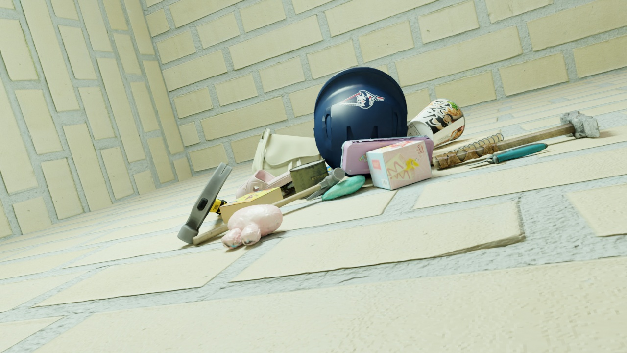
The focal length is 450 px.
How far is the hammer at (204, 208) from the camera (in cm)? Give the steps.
Edge pixels: (226, 164), (183, 241)
Actual size across the view ≈ 20.0 cm
Size in the image = √((226 − 183)² + (241 − 164)²) = 88 px
Distance = focal length × actual size ÷ size in the image = 450 × 20.0 ÷ 88 = 102.3 cm
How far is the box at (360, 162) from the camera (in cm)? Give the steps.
Edge pixels: (340, 158), (432, 152)
Actual size across the view ≈ 20.3 cm
Size in the image = √((432 − 340)² + (158 − 152)²) = 92 px
Distance = focal length × actual size ÷ size in the image = 450 × 20.3 ÷ 92 = 99.3 cm
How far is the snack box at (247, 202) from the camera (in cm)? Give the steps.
Edge pixels: (220, 215), (281, 190)
Actual size across the view ≈ 15.0 cm
Size in the image = √((281 − 220)² + (215 − 190)²) = 66 px
Distance = focal length × actual size ÷ size in the image = 450 × 15.0 ÷ 66 = 102.3 cm
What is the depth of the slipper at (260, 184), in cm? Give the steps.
Edge pixels: (235, 193), (291, 177)
Actual size across the view ≈ 15.2 cm
Size in the image = √((291 − 235)² + (193 − 177)²) = 58 px
Distance = focal length × actual size ÷ size in the image = 450 × 15.2 ÷ 58 = 117.9 cm
